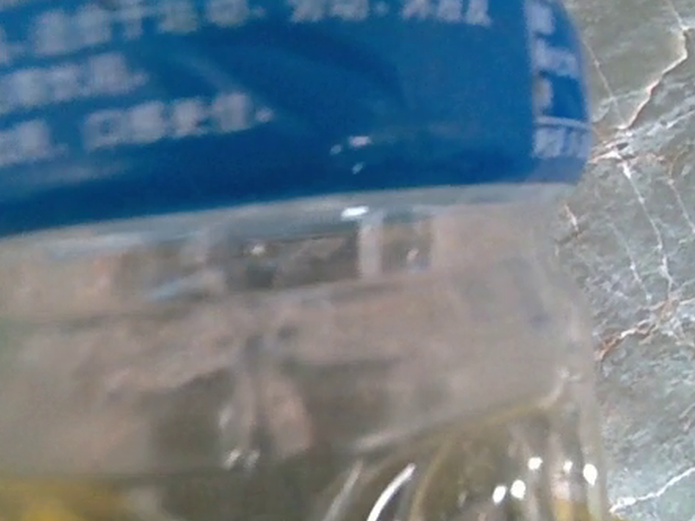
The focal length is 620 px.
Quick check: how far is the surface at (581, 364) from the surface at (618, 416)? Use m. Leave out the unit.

0.011

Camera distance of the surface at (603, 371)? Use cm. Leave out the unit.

10.4

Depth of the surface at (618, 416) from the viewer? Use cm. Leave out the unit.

10.4

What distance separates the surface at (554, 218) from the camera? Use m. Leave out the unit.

0.104

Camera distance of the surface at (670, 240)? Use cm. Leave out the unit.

10.7

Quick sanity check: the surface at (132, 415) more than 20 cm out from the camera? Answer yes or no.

no

